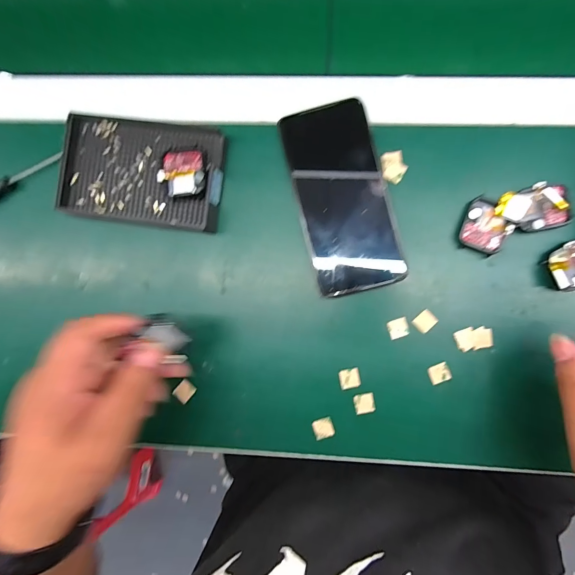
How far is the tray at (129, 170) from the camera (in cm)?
30.0
